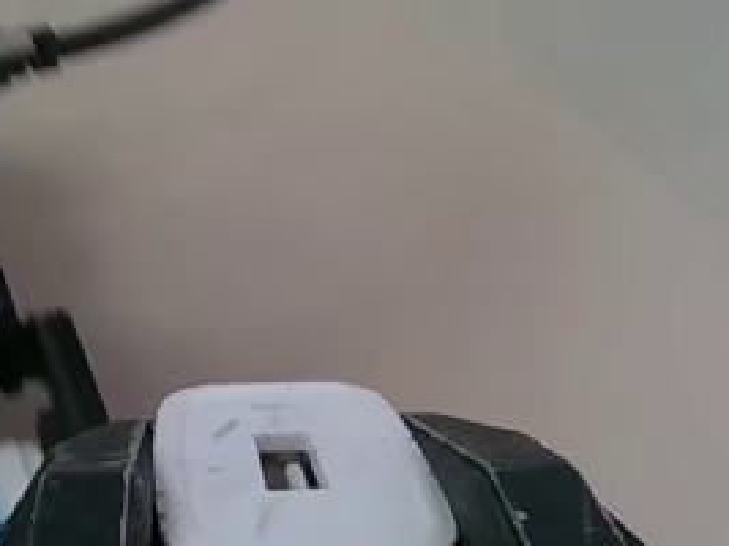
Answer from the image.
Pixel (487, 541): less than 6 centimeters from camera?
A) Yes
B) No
B)
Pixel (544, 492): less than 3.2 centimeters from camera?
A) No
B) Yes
A)
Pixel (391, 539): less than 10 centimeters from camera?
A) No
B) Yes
B)
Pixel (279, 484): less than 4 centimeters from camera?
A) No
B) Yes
A)
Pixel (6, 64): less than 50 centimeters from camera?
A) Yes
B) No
A)
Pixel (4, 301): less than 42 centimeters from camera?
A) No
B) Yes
B)
